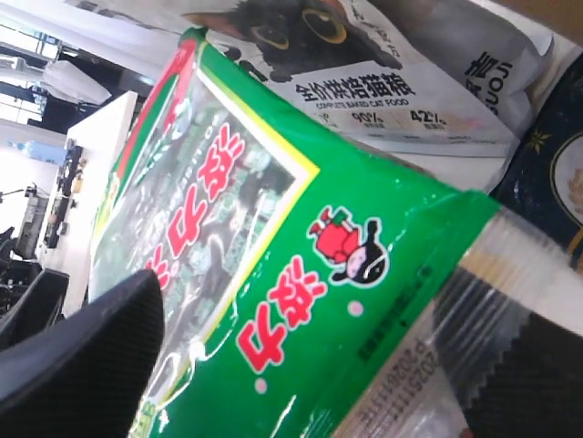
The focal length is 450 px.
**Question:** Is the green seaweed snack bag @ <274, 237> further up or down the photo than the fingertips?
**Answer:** up

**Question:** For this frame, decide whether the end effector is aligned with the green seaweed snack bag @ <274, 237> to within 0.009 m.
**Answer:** nope

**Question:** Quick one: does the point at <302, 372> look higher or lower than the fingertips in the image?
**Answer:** lower

